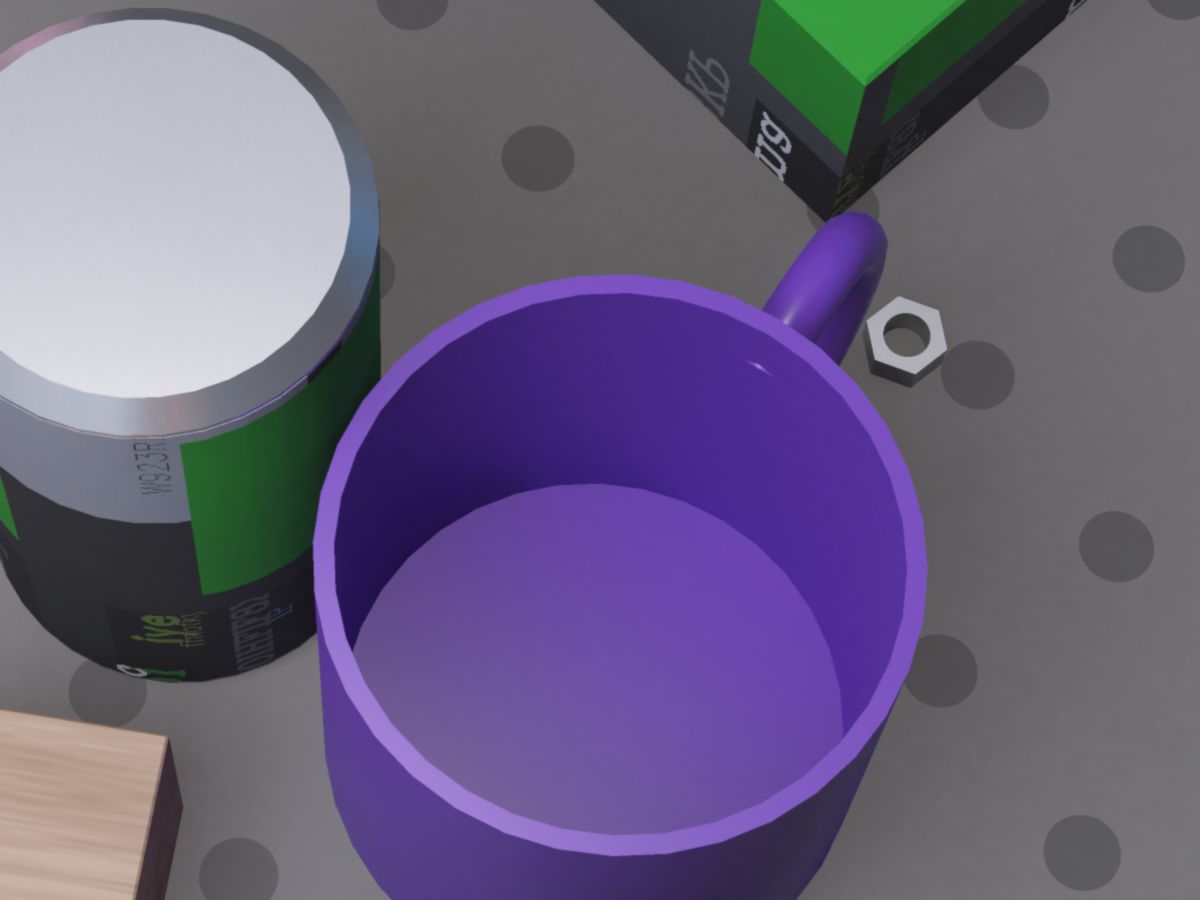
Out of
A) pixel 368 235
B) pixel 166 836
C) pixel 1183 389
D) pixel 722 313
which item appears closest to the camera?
pixel 368 235

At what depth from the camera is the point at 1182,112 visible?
2.171ft

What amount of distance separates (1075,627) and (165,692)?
0.155 meters

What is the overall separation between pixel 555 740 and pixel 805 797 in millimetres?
94

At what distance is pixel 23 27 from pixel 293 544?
14.0 centimetres

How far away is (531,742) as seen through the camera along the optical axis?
1.998 ft

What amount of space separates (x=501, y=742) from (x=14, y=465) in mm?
113

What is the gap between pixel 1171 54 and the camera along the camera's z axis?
0.666 metres

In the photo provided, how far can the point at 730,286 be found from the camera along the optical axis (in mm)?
645

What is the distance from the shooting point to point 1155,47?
66.6cm

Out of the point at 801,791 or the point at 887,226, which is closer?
the point at 801,791

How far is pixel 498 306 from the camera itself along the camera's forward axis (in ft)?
1.797

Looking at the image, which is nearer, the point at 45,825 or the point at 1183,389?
the point at 45,825

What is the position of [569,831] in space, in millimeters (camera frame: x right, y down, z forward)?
(-4, 54, 519)

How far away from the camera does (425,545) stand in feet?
2.036

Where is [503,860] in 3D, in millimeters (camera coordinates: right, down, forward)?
(-14, 60, 533)

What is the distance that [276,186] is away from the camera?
1.684 ft

